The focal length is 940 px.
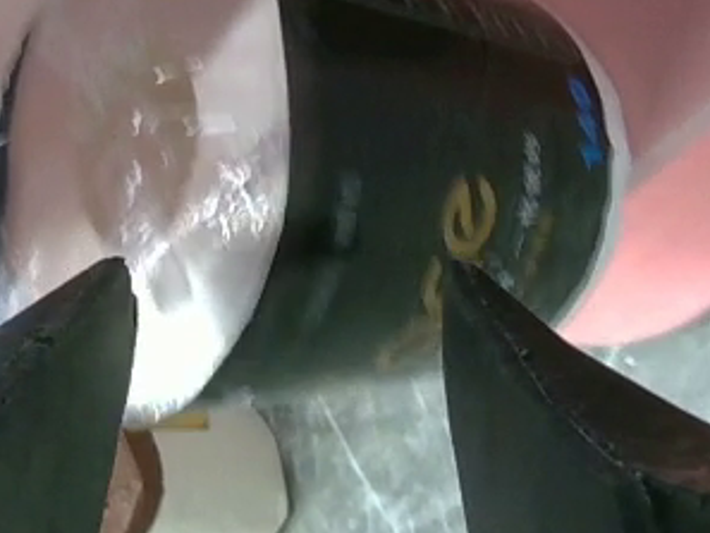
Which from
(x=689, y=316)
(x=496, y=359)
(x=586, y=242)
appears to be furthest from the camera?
(x=689, y=316)

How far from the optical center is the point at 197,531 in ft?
1.77

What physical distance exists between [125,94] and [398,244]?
5.4cm

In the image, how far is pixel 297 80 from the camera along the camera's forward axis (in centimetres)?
14.2

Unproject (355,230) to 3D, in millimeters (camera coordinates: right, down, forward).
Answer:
(0, -6, 153)

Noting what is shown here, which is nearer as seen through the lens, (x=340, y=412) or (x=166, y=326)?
(x=166, y=326)

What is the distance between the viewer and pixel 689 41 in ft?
0.67

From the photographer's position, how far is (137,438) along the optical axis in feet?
1.70

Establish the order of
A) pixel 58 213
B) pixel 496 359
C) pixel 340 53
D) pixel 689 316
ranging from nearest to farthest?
pixel 496 359 < pixel 340 53 < pixel 58 213 < pixel 689 316

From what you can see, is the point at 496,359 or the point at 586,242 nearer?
the point at 496,359

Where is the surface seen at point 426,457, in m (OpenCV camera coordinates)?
(0.037, 0.100, 0.511)

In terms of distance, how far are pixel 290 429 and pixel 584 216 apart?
41.2 cm

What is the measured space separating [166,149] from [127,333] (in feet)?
0.10

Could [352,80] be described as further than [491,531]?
Yes

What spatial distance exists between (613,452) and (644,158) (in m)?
0.15

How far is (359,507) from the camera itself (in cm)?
54.5

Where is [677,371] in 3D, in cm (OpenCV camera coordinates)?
(13.7, 4.4, 41.2)

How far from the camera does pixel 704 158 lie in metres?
0.37

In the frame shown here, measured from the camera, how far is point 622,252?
39.7 cm

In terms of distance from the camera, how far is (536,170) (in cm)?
18.3

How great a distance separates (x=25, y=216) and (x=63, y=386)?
0.09 metres

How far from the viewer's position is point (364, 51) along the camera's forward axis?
152 millimetres

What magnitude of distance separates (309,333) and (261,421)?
45.1 cm
